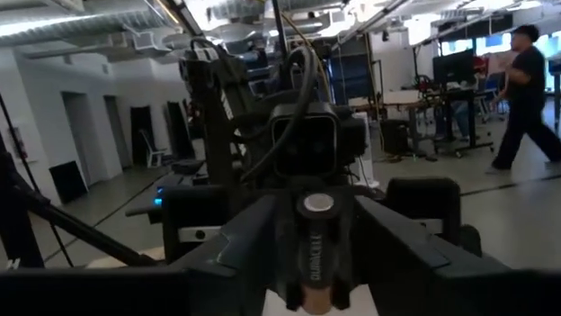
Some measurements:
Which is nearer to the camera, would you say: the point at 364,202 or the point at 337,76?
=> The point at 364,202.
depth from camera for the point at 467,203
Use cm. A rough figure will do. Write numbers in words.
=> Two hundred seventy-one centimetres.
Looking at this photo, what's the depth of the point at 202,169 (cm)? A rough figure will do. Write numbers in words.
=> One hundred twenty-five centimetres.
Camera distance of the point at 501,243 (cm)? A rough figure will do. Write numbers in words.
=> One hundred ninety-nine centimetres.
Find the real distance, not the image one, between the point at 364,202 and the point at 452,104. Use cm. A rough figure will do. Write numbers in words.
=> Five hundred twelve centimetres.
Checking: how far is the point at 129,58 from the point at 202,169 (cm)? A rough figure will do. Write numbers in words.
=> Five hundred fifty-nine centimetres.
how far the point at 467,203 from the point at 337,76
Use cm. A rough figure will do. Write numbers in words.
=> Three hundred forty-eight centimetres.
